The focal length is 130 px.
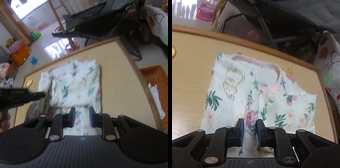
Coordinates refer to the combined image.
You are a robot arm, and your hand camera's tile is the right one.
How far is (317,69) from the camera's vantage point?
0.406m

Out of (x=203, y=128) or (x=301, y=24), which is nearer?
(x=203, y=128)

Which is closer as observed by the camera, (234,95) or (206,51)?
(234,95)

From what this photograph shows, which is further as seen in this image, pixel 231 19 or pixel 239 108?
pixel 231 19

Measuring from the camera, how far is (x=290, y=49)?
1.259 metres

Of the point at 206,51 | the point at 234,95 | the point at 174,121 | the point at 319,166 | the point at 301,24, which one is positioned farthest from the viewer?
the point at 301,24

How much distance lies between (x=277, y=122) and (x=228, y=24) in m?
1.059

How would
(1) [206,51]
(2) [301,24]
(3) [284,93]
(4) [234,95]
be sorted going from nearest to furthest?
(4) [234,95] → (1) [206,51] → (3) [284,93] → (2) [301,24]

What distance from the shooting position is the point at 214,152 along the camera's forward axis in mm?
65

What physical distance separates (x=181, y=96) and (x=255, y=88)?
11.4 centimetres

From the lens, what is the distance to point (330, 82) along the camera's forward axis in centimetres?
86.7

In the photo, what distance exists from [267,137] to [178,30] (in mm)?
258

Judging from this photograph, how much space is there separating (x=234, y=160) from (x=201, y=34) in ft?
0.840

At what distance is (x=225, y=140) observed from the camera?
0.084 metres

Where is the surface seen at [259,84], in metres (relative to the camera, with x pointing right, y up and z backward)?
(0.006, 0.000, -0.247)

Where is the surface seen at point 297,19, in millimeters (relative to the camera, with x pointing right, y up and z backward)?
(203, 313, -561)

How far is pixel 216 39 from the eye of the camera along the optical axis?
0.855 feet

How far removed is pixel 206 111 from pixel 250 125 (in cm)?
6.4

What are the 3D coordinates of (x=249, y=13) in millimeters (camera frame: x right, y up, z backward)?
(-30, 326, -546)

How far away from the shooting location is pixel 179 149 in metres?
0.060

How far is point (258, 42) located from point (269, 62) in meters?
0.821

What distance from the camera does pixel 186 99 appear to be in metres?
0.175

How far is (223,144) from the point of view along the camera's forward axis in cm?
7.5
